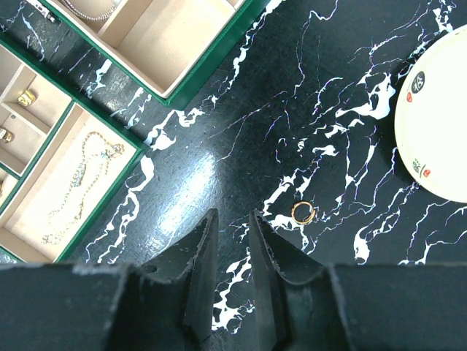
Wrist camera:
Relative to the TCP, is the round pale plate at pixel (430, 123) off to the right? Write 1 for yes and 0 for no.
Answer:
1
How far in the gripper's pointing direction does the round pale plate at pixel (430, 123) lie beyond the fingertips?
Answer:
11.9 cm.
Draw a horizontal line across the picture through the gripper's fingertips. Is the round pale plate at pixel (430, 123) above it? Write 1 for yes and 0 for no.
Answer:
1.
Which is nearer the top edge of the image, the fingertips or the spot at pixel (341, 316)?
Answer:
The fingertips.
